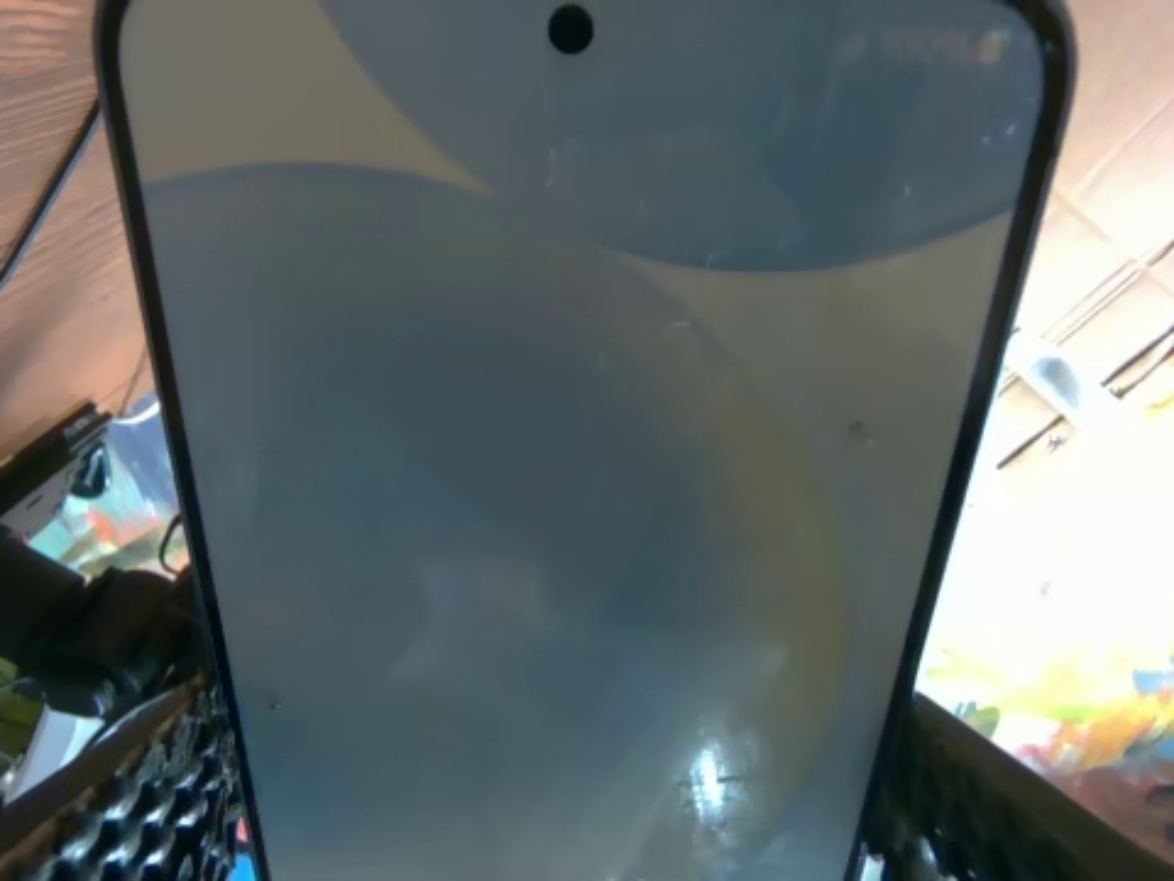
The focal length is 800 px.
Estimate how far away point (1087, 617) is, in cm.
107.2
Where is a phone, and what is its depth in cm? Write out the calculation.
Location: (575, 441)
Opposite edges: (169, 440), (979, 440)
Size in pixels = 979 − 169 = 810 px
Actual size ≈ 7.4 cm
Distance = focal length × actual size / size in pixels = 800 × 7.4 / 810 = 7.3 cm
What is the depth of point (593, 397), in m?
0.071
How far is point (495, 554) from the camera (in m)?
0.077
